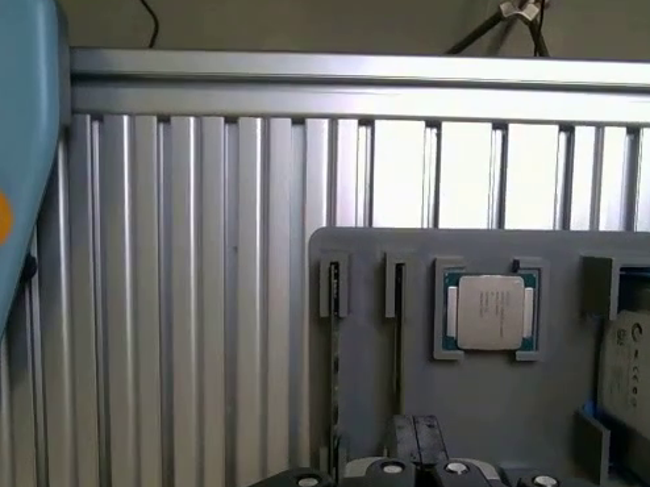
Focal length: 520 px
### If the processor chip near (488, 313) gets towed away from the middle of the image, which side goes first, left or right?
Right

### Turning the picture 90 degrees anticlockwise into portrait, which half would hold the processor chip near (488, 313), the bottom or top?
Top

